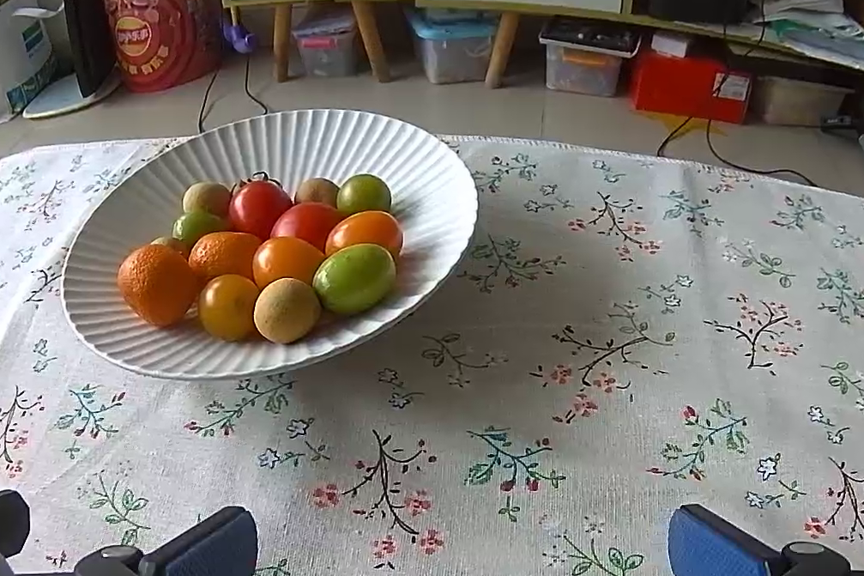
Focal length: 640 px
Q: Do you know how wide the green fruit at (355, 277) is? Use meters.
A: 0.034 m
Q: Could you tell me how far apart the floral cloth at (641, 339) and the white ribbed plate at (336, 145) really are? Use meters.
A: 0.203 m
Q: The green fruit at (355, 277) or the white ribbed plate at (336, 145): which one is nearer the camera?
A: the green fruit
